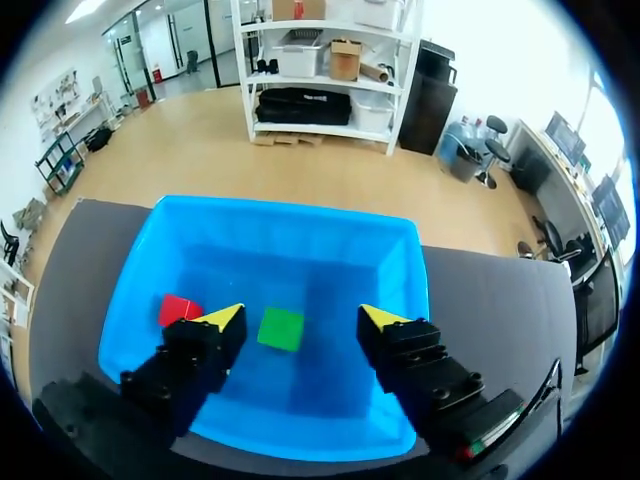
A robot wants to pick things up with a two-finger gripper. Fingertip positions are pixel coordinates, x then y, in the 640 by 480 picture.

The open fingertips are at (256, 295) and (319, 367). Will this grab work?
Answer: Yes

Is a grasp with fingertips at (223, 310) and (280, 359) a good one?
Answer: No

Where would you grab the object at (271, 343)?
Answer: [[254, 323], [314, 339]]

